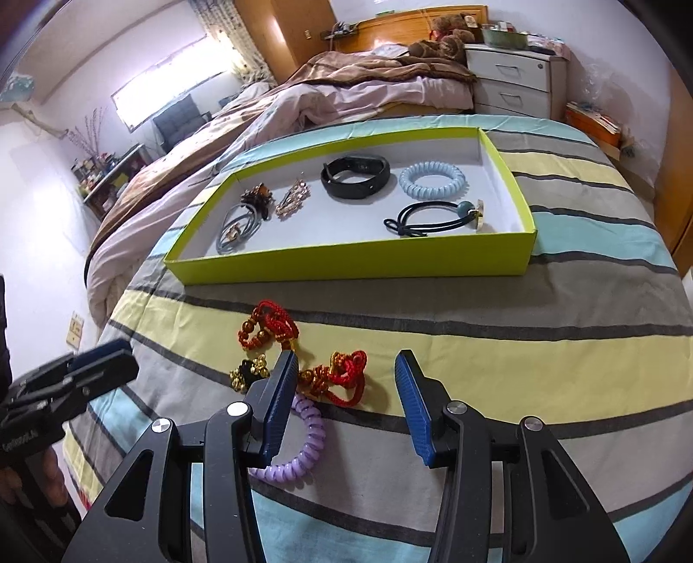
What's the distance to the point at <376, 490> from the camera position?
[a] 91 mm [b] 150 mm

a

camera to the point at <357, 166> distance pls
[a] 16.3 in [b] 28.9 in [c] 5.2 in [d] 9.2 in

d

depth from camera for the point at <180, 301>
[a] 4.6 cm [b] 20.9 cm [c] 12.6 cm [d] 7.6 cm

b

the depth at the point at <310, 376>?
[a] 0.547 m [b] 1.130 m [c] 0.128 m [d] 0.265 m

c

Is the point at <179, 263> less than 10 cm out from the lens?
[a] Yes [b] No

b

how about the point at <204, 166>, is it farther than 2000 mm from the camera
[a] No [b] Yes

a

